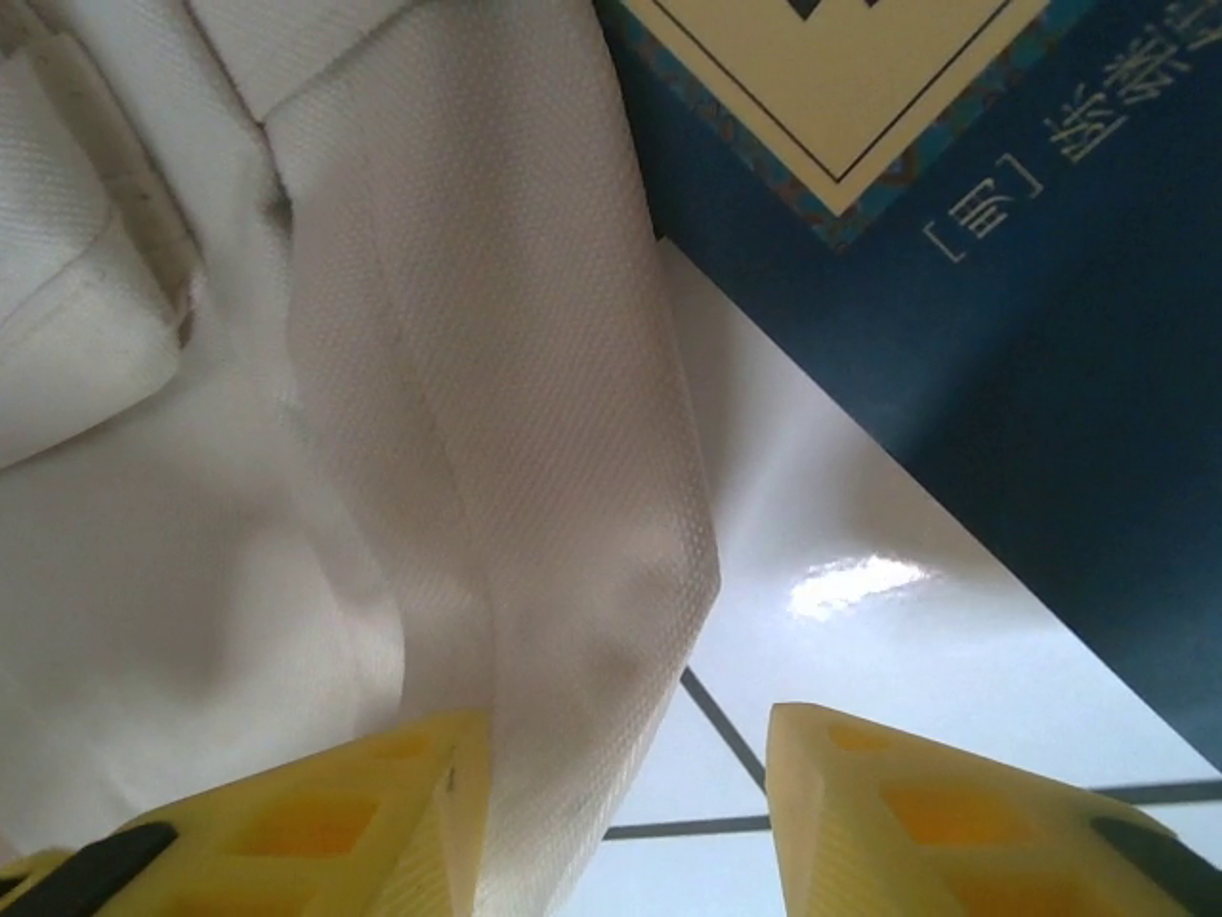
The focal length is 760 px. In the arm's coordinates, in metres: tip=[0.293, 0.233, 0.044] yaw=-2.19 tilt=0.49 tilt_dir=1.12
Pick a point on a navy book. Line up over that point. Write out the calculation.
Navy book: at (993, 325)
Going straight down, the gripper lands at: (627, 745)
Gap right in the picture ≈ 0.028 m
Gap up in the picture ≈ 0.051 m
Picture right, in the arm's axes = (cos(yaw), sin(yaw)) = (cos(-2.19), sin(-2.19)) = (-0.580, -0.814)
Picture up, in the arm's axes = (-sin(yaw), cos(yaw)) = (0.814, -0.580)
Move = gap right · picture right + gap up · picture up = 0.028 · (-0.580, -0.814) + 0.051 · (0.814, -0.580) = (0.025, -0.052) m
Target = tip + move = (0.293, 0.233) + (0.025, -0.052) = (0.318, 0.181) m
Length of the move = √(0.025² + (-0.052)²) = 0.058 m
Lined up before the move (within 0.02 m)? 0.058 ≥ 0.02, so no
